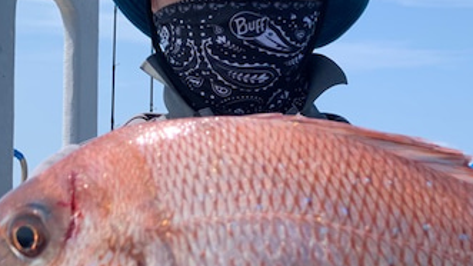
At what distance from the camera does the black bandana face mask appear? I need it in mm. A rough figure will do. Estimated at 785 mm.
